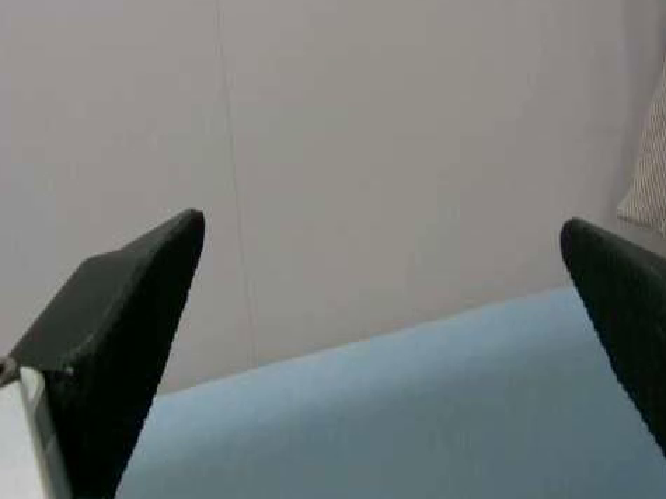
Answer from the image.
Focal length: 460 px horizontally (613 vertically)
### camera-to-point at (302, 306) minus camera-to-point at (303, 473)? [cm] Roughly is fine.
Roughly 15 cm farther from the camera.

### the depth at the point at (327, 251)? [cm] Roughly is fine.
Estimated at 67 cm.

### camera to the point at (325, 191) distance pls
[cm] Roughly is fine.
It's 67 cm away.

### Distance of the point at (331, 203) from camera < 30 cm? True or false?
false

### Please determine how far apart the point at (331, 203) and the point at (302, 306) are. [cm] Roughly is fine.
Best guess: 12 cm.

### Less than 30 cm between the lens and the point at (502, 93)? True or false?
false

